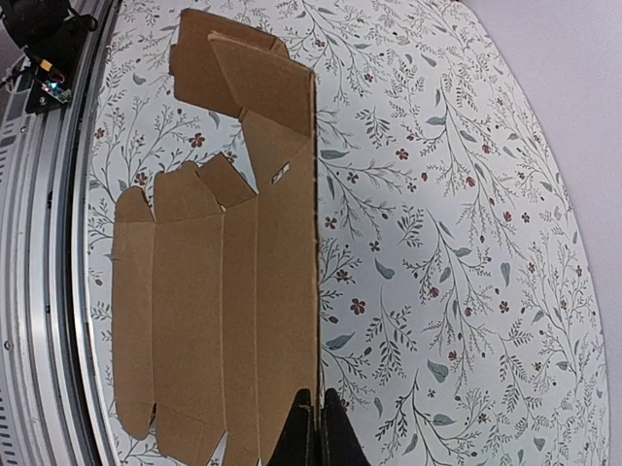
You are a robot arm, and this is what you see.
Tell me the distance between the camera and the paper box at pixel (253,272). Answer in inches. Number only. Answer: 8.2
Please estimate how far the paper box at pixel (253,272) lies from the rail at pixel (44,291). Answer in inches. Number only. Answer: 10.3
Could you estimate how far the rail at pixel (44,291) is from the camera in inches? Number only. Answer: 10.7
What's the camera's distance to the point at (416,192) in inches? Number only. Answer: 15.3
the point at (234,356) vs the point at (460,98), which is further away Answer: point at (460,98)
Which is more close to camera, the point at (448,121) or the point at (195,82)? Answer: point at (195,82)
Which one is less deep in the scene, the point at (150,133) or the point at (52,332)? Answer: point at (52,332)
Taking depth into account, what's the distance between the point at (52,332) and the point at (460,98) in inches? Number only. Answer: 24.6
